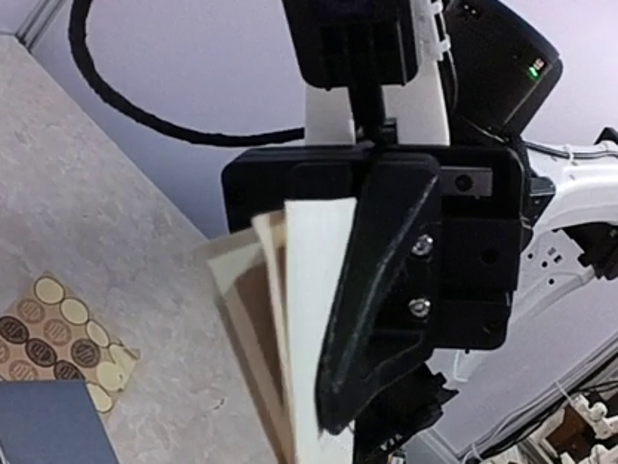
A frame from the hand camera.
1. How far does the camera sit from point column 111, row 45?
76.3 centimetres.
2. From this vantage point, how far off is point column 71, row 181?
55.6 centimetres.
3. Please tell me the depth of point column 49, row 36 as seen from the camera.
77.8 centimetres.
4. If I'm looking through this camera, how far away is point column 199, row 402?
45.4 centimetres.
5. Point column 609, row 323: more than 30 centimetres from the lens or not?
Yes.
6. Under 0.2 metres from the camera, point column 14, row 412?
No.
